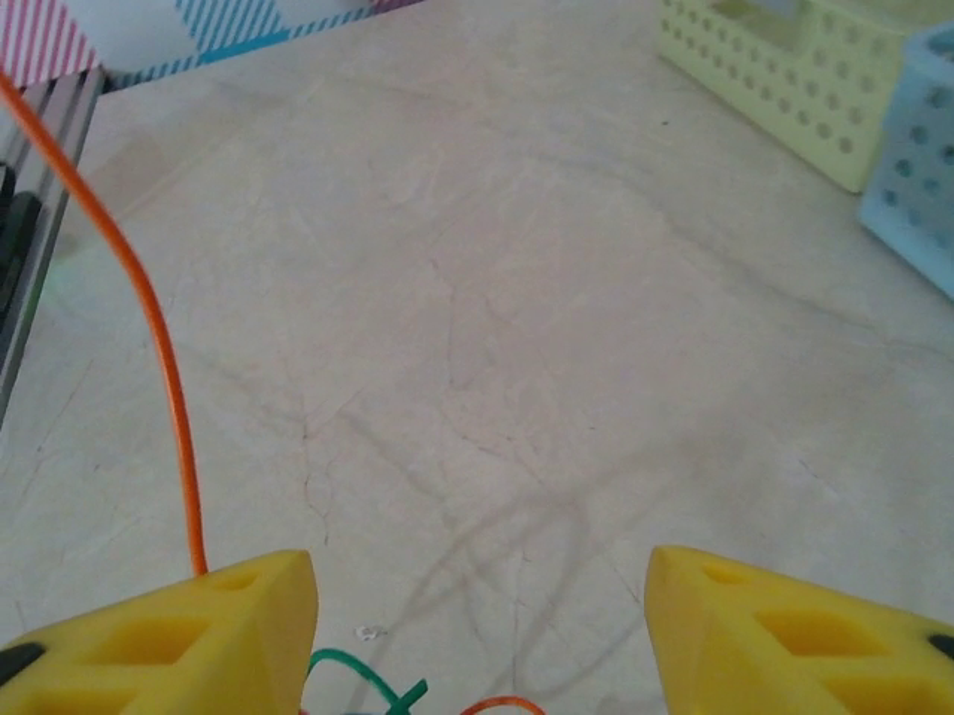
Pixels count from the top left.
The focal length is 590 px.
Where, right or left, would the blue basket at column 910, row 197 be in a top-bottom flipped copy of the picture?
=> right
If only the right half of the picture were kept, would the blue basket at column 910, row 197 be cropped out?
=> no
